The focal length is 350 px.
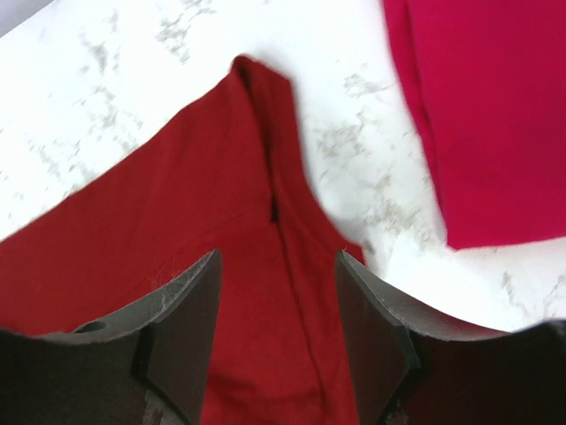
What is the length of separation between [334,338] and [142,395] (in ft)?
0.683

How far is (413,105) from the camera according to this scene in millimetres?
241

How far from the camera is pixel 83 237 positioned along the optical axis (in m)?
0.323

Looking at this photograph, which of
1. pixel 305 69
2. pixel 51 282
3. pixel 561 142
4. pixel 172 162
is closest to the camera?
pixel 561 142

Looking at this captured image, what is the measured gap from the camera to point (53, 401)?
4.6 centimetres

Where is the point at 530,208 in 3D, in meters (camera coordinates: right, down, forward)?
(0.153, -0.003, 0.211)

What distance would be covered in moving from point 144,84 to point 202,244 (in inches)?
6.28

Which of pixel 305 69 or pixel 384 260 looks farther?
pixel 305 69

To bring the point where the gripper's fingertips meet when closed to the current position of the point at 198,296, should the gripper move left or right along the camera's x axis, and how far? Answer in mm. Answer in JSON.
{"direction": "left", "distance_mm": 24}

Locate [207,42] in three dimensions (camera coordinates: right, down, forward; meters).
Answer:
(-0.064, -0.149, 0.299)

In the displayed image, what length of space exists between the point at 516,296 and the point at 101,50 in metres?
0.407

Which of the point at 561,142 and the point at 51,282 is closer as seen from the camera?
the point at 561,142

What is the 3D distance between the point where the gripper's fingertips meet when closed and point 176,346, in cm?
6.8

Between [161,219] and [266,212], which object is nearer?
[266,212]

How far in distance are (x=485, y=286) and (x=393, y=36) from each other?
18.5 cm

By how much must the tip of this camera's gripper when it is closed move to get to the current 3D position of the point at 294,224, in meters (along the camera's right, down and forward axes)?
(0.011, -0.012, 0.113)

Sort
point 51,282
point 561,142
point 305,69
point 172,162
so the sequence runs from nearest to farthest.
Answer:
1. point 561,142
2. point 305,69
3. point 172,162
4. point 51,282

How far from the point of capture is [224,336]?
27.7cm

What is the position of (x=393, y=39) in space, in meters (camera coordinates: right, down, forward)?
(0.080, -0.125, 0.246)

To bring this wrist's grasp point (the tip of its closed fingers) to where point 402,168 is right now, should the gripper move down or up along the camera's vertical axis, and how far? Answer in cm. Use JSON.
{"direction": "up", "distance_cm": 5.3}

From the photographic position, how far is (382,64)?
0.257 m

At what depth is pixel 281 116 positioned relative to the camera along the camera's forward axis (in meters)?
0.270

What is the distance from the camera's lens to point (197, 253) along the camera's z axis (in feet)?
0.938

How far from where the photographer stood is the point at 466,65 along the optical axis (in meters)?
0.219

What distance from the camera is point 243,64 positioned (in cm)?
26.9

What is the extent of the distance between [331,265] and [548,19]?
209 millimetres

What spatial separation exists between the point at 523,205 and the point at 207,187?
0.226 meters
